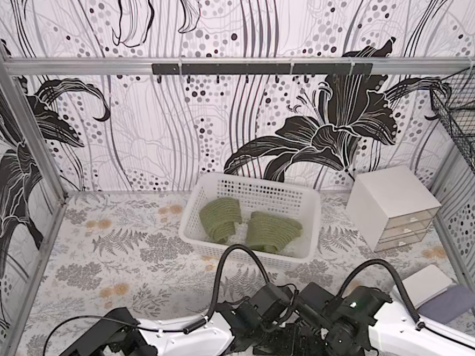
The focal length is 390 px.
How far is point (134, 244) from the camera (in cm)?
111.2
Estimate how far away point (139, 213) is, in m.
1.188
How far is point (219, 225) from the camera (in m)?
1.060
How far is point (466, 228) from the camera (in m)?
1.115
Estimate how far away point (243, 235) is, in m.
1.122
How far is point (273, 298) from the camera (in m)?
0.692
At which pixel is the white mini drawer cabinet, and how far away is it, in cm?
(391, 208), 99.9 cm
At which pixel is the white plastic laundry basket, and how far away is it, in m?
(280, 220), 1.053 m
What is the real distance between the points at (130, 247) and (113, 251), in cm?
4.8
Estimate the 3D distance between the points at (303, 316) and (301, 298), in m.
0.034
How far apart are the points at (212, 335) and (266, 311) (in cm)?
13.5
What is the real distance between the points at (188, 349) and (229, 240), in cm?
56.5
